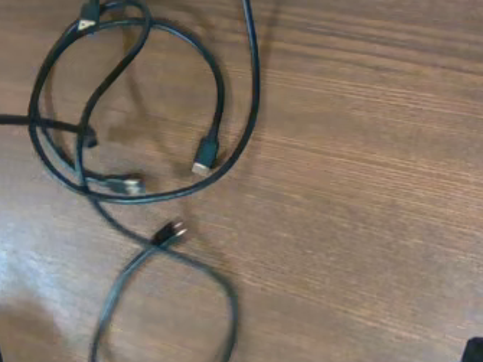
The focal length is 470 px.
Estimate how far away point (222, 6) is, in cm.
38.0
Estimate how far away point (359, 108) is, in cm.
33.8
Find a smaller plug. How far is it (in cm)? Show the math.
Location: (206, 152)
Edges: (200, 173), (212, 138)
Size in pixels = √((212 − 200)² + (173 − 138)²) = 37 px
Real size ≈ 2.9 cm
Distance = focal length × real size / size in pixels = 470 × 2.9 / 37 = 36.8 cm
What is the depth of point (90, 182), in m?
0.39
